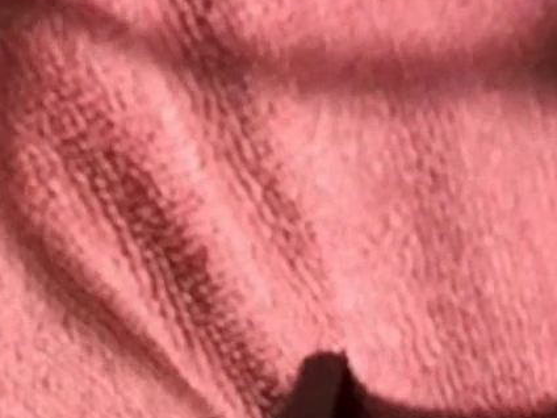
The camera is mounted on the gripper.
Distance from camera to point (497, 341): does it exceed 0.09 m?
Yep.
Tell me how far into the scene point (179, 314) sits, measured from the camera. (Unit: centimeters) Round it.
Around 16 cm.
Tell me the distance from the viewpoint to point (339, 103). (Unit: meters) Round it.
The camera is 0.14 m from point (339, 103).
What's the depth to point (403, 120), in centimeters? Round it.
Somewhere near 14 cm.
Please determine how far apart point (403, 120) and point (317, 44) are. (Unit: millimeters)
Approximately 17 mm.
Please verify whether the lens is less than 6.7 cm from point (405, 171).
Nope.
